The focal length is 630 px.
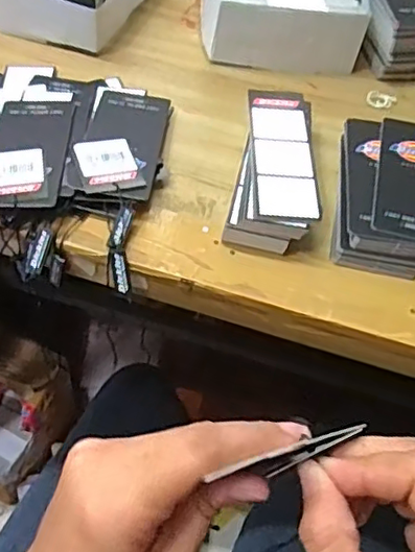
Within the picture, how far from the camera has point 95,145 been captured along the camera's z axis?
405 mm

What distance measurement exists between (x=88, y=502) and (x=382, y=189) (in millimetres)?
280

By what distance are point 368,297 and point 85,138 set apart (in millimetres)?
206

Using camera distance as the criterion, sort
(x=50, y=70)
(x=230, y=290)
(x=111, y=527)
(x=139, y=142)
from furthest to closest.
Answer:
(x=50, y=70), (x=139, y=142), (x=230, y=290), (x=111, y=527)

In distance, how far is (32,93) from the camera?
1.451 feet

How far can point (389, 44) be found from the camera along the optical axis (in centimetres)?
48.7

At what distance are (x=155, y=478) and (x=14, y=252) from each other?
0.225m

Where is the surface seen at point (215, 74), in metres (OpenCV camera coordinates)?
(0.006, -0.158, 0.496)

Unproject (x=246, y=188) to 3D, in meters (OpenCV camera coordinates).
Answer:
(0.023, -0.053, 0.384)

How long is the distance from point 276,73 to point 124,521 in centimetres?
39.7

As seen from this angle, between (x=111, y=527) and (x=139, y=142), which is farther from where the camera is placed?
(x=139, y=142)

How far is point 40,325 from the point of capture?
118.2 centimetres

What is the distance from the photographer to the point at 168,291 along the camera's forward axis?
14.86 inches

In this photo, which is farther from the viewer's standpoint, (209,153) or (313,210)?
(209,153)

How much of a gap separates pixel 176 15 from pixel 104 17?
91mm

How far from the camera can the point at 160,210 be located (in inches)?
15.58

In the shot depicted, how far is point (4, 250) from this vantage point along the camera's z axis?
37.8 cm

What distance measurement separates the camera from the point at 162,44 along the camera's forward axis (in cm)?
51.5

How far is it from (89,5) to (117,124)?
0.352 feet

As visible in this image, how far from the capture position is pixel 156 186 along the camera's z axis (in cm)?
40.9

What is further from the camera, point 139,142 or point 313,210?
point 139,142

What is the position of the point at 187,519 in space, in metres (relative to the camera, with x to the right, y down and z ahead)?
(-0.007, 0.083, 0.214)

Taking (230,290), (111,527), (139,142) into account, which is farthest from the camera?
(139,142)
